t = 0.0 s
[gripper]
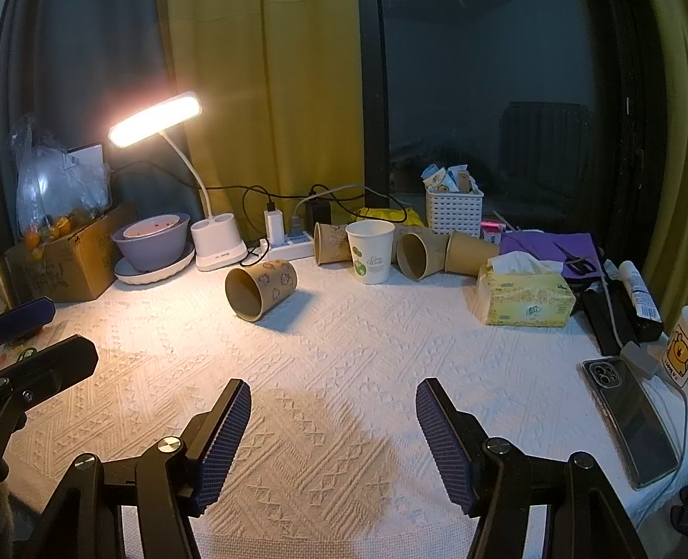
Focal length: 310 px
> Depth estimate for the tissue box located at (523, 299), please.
From where the picture was taken, the tissue box located at (523, 299) is about 0.33 m away.
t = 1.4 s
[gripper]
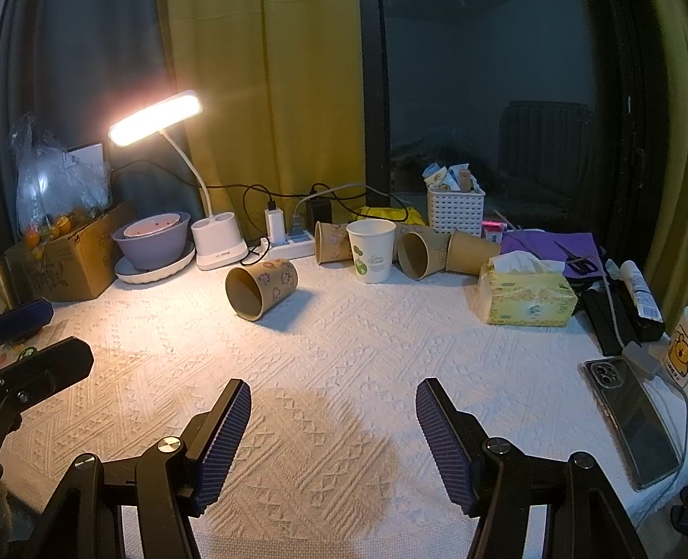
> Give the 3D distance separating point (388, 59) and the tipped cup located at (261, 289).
A straight line from point (388, 59) to the tipped cup located at (261, 289) would be 0.52 m long.
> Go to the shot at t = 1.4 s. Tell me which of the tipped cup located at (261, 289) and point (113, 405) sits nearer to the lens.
Between the tipped cup located at (261, 289) and point (113, 405), the one that comes first in depth is point (113, 405).
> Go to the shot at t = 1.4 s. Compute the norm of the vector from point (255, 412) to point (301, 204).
Taking depth into account, point (255, 412) and point (301, 204) are 0.42 m apart.
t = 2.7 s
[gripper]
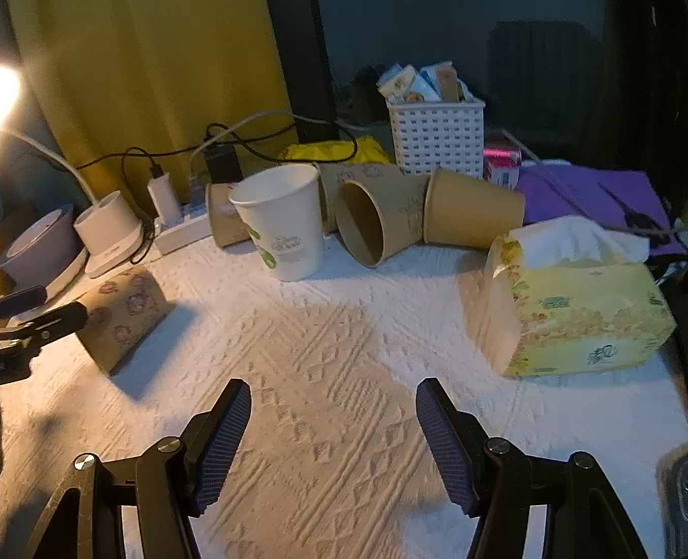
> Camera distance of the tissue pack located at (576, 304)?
The distance between the lens and the tissue pack located at (576, 304) is 0.13 m.
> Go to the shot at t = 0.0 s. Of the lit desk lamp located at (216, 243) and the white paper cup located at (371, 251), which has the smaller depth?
Looking at the lit desk lamp located at (216, 243) and the white paper cup located at (371, 251), the camera sits closer to the white paper cup.
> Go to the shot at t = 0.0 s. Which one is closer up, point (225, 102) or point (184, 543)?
Of the two, point (225, 102) and point (184, 543), the one nearest the camera is point (184, 543).
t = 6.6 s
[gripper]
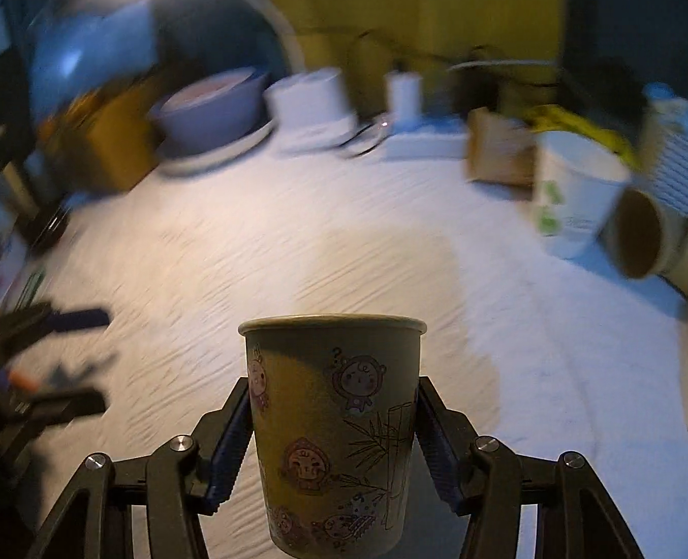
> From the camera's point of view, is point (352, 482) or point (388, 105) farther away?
Measured from the camera, the farther of point (388, 105) and point (352, 482) is point (388, 105).
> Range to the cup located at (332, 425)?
From the lens, the cup located at (332, 425) is about 0.08 m away.
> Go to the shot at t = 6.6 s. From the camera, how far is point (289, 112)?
The photo places point (289, 112) at a depth of 0.34 m.
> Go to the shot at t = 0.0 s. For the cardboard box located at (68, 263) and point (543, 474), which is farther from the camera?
Comparing point (543, 474) and the cardboard box located at (68, 263), the more distant object is the cardboard box located at (68, 263).
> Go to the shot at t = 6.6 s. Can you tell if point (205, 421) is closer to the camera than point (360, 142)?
yes
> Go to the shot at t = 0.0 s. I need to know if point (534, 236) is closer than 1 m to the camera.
yes
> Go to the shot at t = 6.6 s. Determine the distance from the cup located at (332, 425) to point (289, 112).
The actual distance between the cup located at (332, 425) and point (289, 112) is close to 0.37 m.
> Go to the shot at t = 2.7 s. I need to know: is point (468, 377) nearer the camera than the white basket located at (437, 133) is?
yes
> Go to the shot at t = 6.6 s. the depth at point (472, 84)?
Measured from the camera, point (472, 84) is 0.26 m away.
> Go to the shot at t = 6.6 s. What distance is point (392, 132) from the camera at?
The distance between the lens and point (392, 132) is 0.30 m.
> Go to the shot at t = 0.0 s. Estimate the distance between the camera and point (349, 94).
The camera sees point (349, 94) at a depth of 0.48 m.
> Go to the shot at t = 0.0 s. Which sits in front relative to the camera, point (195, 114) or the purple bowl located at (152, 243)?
Of point (195, 114) and the purple bowl located at (152, 243), the lower depth value goes to point (195, 114).
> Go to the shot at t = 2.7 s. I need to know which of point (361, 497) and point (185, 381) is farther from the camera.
Comparing point (361, 497) with point (185, 381), the object at greater depth is point (185, 381).
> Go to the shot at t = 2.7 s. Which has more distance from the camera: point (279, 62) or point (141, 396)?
In terms of distance to the camera, between point (141, 396) and point (279, 62) the larger belongs to point (279, 62).
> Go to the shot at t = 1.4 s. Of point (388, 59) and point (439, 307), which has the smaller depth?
Comparing point (388, 59) and point (439, 307), the smaller distance from the camera belongs to point (439, 307).
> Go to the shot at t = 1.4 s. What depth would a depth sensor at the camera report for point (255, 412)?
The estimated depth of point (255, 412) from the camera is 0.26 m.
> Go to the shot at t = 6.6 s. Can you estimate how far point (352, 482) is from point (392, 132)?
The real-world distance between point (392, 132) and point (352, 482) is approximately 0.31 m.
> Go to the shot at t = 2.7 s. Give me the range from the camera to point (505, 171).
Point (505, 171) has a depth from the camera of 0.29 m.
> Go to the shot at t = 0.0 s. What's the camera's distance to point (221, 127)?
Along the camera's viewing axis, point (221, 127) is 0.50 m out.
